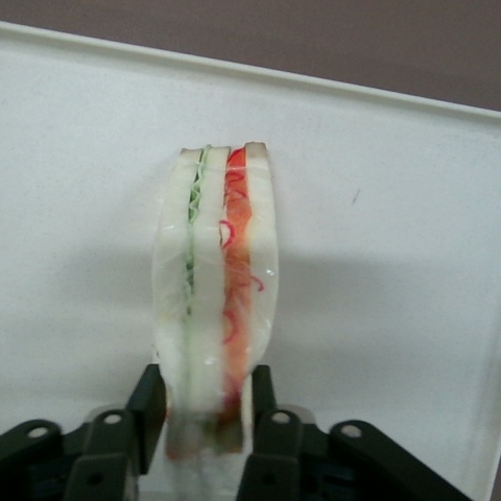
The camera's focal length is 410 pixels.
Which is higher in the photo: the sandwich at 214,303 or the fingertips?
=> In the photo, the sandwich at 214,303 appears higher than the fingertips.
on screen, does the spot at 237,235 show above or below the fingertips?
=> In the image, the spot at 237,235 is above the fingertips.
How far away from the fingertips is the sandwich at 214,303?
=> From the end effector fingertips to the sandwich at 214,303 it is 1.5 in.
